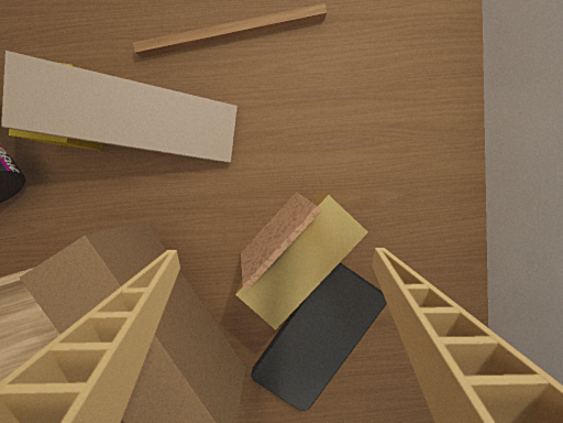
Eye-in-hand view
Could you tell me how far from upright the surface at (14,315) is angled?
Approximately 90°.

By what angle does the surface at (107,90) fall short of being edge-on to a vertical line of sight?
Approximately 68°.

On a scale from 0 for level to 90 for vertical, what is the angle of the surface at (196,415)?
Approximately 0°.

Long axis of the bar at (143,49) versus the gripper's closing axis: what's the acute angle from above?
Approximately 11°.

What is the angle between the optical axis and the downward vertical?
Approximately 4°.

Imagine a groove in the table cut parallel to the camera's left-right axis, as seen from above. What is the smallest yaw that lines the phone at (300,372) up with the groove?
Approximately 55°.

